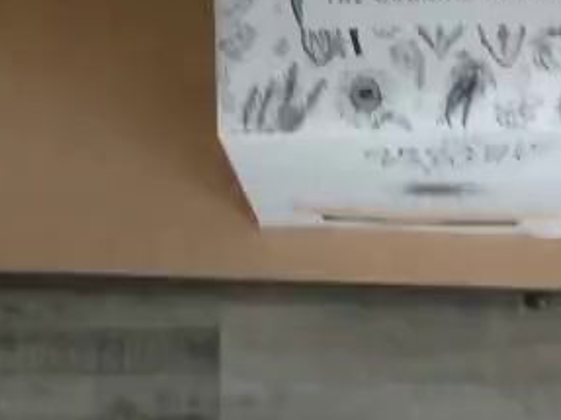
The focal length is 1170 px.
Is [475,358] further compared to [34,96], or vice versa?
[475,358]

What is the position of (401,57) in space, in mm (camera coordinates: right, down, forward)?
(29, -36, 277)

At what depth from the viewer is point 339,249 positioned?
457 mm

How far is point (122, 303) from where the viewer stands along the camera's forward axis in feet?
1.75

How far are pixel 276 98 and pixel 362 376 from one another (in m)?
0.27

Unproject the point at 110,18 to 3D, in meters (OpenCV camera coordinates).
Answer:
(-0.068, -0.076, 0.474)

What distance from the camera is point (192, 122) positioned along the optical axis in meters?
0.47

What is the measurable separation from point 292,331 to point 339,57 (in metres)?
0.26

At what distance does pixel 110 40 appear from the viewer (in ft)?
1.55

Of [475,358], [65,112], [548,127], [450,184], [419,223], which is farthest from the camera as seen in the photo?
[475,358]

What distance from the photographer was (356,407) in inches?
20.48

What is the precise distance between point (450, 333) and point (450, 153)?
237mm

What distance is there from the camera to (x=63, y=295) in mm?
534

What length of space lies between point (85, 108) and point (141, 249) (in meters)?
0.06

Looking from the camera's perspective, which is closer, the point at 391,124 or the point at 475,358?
the point at 391,124

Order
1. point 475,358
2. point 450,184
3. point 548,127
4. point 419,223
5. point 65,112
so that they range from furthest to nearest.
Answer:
1. point 475,358
2. point 65,112
3. point 419,223
4. point 450,184
5. point 548,127

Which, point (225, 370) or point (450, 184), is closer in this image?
point (450, 184)

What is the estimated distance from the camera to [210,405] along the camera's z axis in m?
0.52

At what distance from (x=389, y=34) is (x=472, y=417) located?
28.0 centimetres

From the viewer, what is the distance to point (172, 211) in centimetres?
46.3

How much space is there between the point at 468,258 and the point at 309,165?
16.0cm

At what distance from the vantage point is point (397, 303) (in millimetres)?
527

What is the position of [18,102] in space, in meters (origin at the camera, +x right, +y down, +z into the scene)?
(-0.104, -0.042, 0.470)
